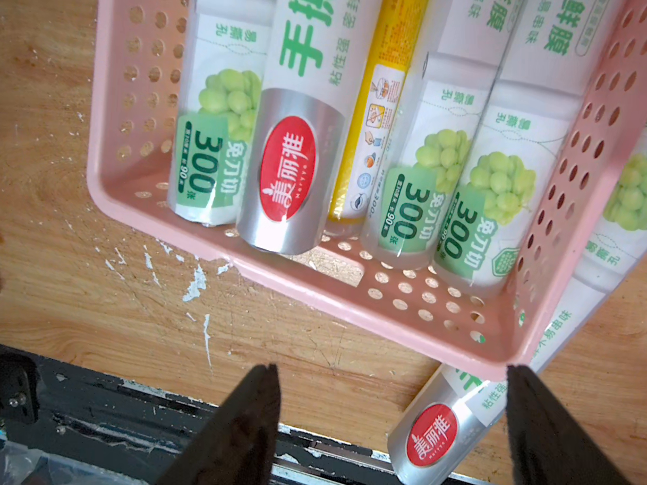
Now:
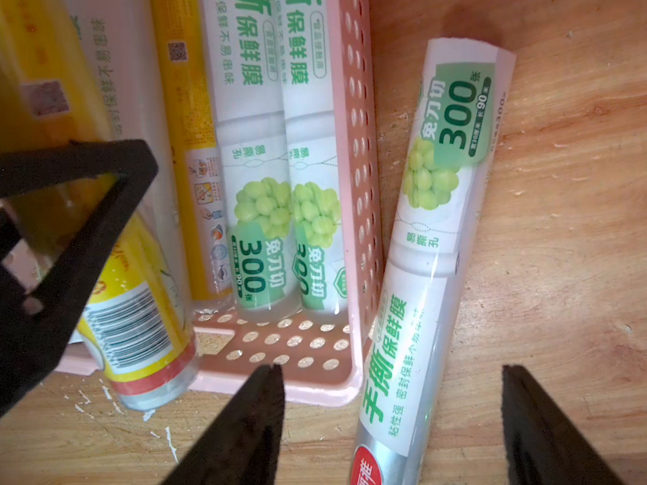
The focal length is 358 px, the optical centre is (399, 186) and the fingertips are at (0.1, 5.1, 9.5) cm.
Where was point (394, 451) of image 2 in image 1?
[476, 418]
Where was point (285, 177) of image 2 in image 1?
[473, 135]
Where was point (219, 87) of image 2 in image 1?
[457, 16]
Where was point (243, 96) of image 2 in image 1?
[478, 37]
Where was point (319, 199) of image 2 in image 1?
[517, 176]
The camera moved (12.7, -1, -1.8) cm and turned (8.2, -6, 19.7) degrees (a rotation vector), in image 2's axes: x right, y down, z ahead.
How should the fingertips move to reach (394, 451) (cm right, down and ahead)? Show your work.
Match in image 1: (476, 418)
Lens distortion: small
Corrected for the turn = (476, 418) rotated by (-8.2, 6, -19.7) degrees = (622, 456)
Disparity in x = 622 − 394 = 228 px
Pixels from centre = 622 − 399 = 223 px
Depth = (focal length × move right − pixels from centre × move ahead) ÷ disparity = (358 × 12.7 − 223 × (-1.8)) ÷ 228 = (4546.6 − (-401.4)) ÷ 228 = 4948 ÷ 228 = 21.7 cm
Right of the camera ≈ -0.3 cm
Down from the camera ≈ 15.0 cm
From the fingertips = (right, down, depth) − fingertips = (-0.3, 15.0, 21.7) − (0.1, 5.1, 9.5) = (-0.4, 9.9, 12.2) cm
Would the fingertips close on that exact spot? no
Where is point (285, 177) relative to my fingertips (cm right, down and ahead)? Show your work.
Match in image 1: (473, 135)
Lens distortion: small
Corrected for the turn = (473, 135) rotated by (-8.2, 6, -19.7) degrees = (498, 156)
Disparity in x = 498 − 285 = 213 px
Pixels from centre = 498 − 399 = 99 px
Depth = (focal length × move right − pixels from centre × move ahead) ÷ disparity = (358 × 12.7 − 99 × (-1.8)) ÷ 213 = (4546.6 − (-178.2)) ÷ 213 = 4724.8 ÷ 213 = 22.2 cm
Right of the camera = (x − centre x) × depth ÷ focal length = (285 − 399) × 22.2 ÷ 358 = -7.1 cm
Down from the camera = (y − centre y) × depth ÷ focal length = (177 − 186) × 22.2 ÷ 358 = -0.6 cm
From the fingertips = (right, down, depth) − fingertips = (-7.1, -0.6, 22.2) − (0.1, 5.1, 9.5) = (-7.2, -5.7, 12.7) cm
Would the fingertips close on that exact spot? no
